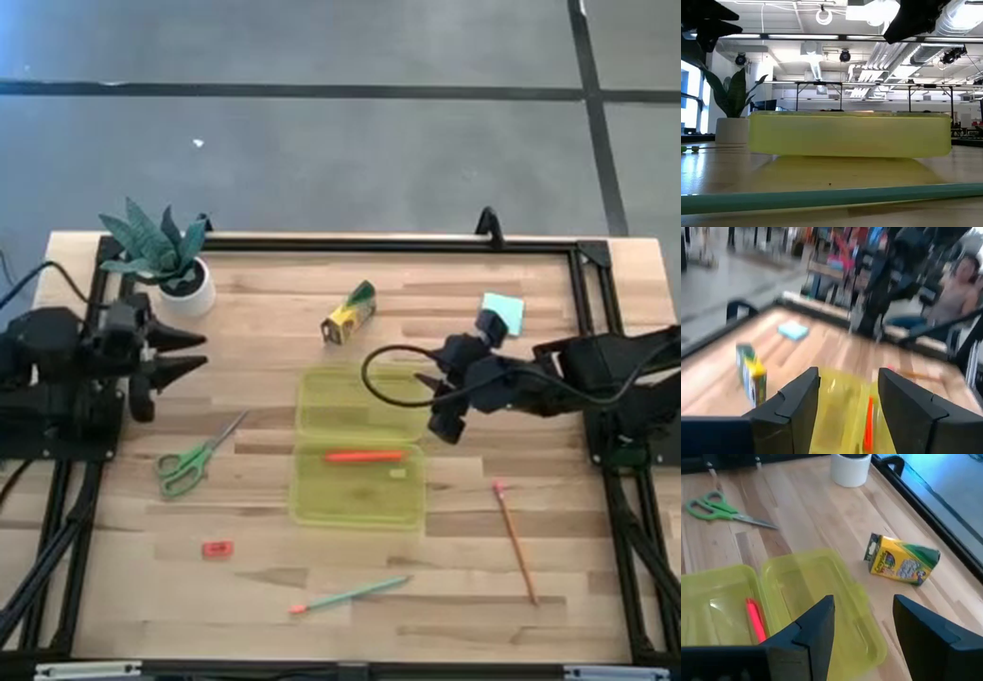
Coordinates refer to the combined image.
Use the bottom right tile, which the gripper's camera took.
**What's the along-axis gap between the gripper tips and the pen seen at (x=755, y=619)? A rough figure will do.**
approx. 164 millimeters

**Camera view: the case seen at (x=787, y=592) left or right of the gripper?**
left

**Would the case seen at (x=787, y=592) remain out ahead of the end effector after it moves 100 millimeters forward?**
yes

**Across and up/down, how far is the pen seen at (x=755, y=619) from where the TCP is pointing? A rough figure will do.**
150 millimeters left, 125 millimeters down

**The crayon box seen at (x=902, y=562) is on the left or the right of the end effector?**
right

